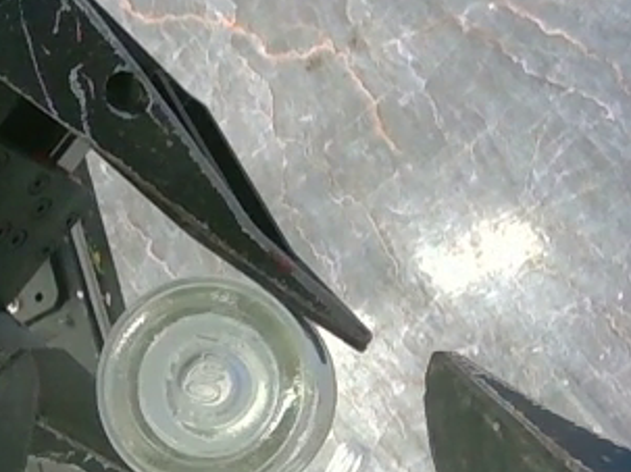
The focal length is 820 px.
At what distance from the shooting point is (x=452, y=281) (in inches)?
16.34

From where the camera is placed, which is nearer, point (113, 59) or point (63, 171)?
point (113, 59)

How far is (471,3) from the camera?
0.441 meters

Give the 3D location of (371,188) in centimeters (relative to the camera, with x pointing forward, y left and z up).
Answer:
(44.1, -2.9, 2.5)

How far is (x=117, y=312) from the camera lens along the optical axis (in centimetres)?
48.4

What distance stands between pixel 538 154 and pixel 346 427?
0.167 meters

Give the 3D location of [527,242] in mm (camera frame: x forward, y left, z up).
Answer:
(406, -102, -3)

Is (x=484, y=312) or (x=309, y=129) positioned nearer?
(x=484, y=312)

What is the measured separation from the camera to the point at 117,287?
487mm

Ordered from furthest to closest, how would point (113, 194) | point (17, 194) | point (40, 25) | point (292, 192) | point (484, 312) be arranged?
point (113, 194) > point (292, 192) > point (484, 312) > point (17, 194) > point (40, 25)

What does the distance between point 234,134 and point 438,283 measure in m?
0.150

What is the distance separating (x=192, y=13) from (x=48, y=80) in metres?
0.385

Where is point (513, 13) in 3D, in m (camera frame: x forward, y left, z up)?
(0.432, -0.101, 0.114)

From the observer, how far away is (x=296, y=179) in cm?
45.8

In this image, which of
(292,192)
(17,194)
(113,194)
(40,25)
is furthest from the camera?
(113,194)

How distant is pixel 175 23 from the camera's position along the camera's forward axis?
50.9 centimetres

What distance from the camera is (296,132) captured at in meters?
0.463

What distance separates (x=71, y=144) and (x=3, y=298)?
0.044m

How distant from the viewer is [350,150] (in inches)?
17.70

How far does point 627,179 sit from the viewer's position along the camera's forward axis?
1.300 ft

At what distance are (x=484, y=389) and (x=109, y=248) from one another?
405 millimetres

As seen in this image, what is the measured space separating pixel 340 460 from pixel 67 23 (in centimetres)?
32.2

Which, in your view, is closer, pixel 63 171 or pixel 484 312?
pixel 63 171
